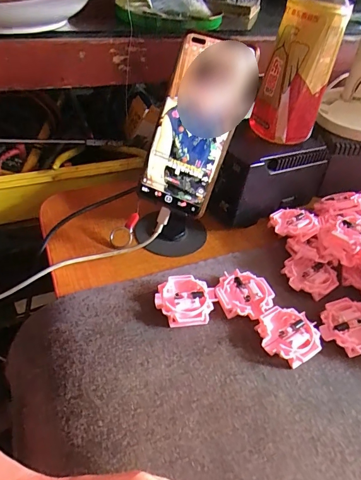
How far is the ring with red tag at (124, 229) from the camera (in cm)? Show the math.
Opposite edges: (109, 242), (139, 216)
True span across the line of sight ≈ 4.3 cm
Span in the image = sqrt((139 - 109)^2 + (242 - 216)^2) = 40 px
Focal length ≈ 370 px
Distance = focal length * true span / span in the image = 370 * 4.3 / 40 = 39.8 cm
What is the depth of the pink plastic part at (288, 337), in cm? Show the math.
Opposite edges: (269, 309), (307, 361)
True span across the line of sight ≈ 5.7 cm
Span in the image = sqrt((307 - 269)^2 + (361 - 309)^2) = 64 px
Distance = focal length * true span / span in the image = 370 * 5.7 / 64 = 33.0 cm
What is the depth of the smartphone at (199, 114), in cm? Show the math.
Opposite edges: (228, 40), (176, 209)
True span across the line of sight ≈ 17.4 cm
Span in the image = sqrt((228 - 176)^2 + (209 - 40)^2) = 177 px
Distance = focal length * true span / span in the image = 370 * 17.4 / 177 = 36.4 cm
